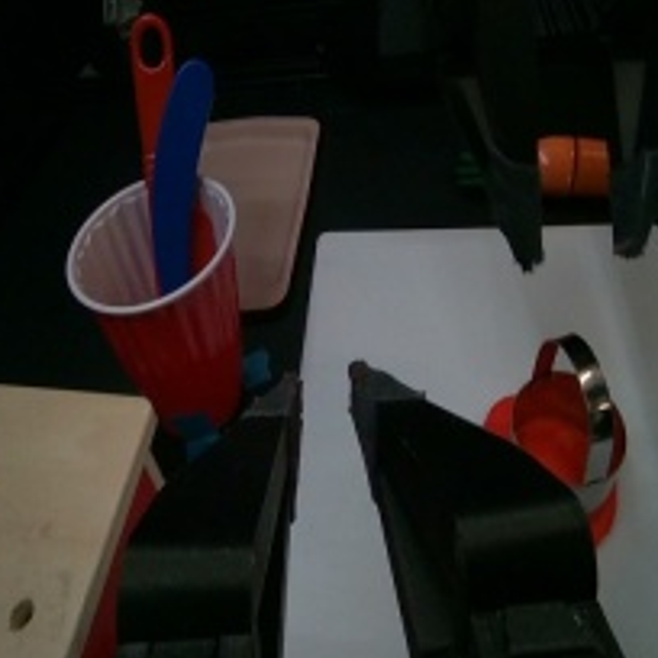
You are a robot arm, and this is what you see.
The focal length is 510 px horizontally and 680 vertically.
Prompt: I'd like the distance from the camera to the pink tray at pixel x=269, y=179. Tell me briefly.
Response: 0.478 metres.

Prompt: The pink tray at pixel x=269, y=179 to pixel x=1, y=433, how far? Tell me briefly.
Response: About 0.293 metres, straight-line.

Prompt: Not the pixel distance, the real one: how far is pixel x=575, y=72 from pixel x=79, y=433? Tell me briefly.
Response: It comes to 0.507 metres.

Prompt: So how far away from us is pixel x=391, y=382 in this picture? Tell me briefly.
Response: Its depth is about 0.128 metres.

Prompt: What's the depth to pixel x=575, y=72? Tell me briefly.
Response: It's roughly 0.502 metres from the lens.

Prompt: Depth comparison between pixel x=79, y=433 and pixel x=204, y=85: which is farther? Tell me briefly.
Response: It's pixel x=204, y=85.

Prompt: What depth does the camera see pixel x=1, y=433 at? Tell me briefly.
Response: 0.249 metres or so.

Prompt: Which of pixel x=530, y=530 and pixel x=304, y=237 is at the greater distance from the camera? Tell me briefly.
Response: Pixel x=304, y=237 is deeper.

